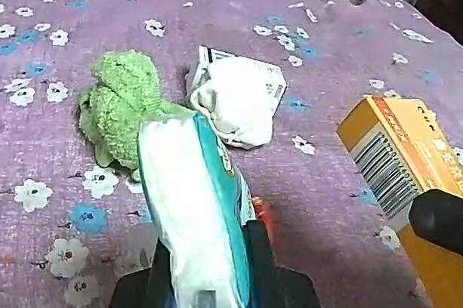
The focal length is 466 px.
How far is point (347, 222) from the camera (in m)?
0.310
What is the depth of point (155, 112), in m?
0.282
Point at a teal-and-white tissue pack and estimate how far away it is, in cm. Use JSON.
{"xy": [199, 216], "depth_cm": 10.4}
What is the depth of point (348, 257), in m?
0.283
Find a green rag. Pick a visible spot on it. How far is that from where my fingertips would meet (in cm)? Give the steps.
Where the fingertips would meet: pixel (212, 236), depth: about 13.1 cm
Green rag: pixel (122, 99), depth: about 26.8 cm
Ahead = object depth - fingertip depth = 26.8 - 13.1 = 13.7 cm
Right of the fingertips: about -5.3 cm
Down from the fingertips: about -4.4 cm
Total distance = sqrt(ahead^2 + right^2 + down^2) = sqrt(13.7^2 + (-5.3)^2 + (-4.4)^2) = 15.3 cm
